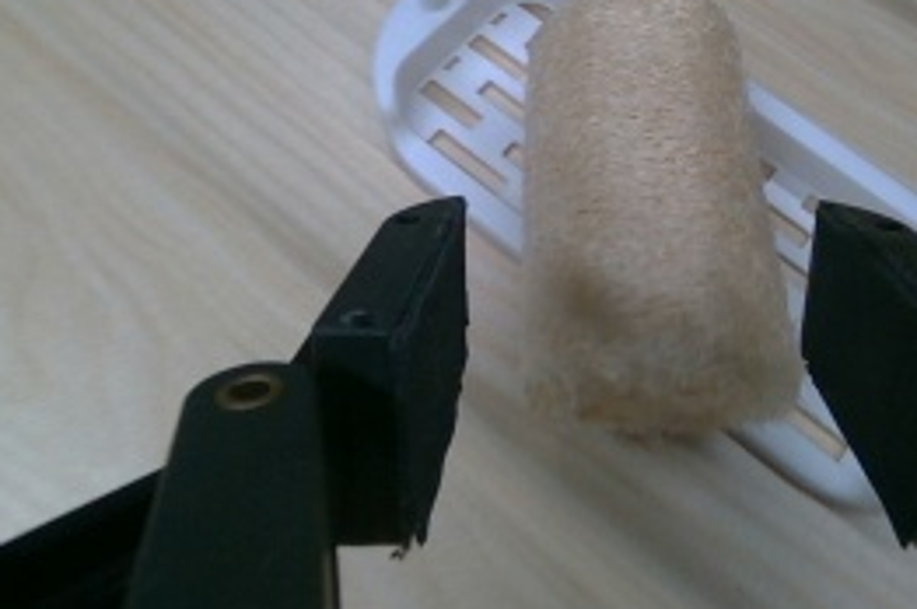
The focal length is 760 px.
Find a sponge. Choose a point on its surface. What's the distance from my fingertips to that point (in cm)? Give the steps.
Where the fingertips would meet: at (622, 243), depth ≈ 11.2 cm
Sponge: at (659, 348), depth ≈ 12.0 cm
Ahead = object depth − fingertip depth = 12.0 − 11.2 = 0.8 cm
Right of the fingertips ≈ 0.7 cm
Down from the fingertips ≈ 1.7 cm
Total distance = √(ahead² + right² + down²) = √(0.8² + 0.7² + 1.7²) = 2.0 cm
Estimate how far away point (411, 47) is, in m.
0.18
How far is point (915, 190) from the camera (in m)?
0.19
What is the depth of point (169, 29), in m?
0.19
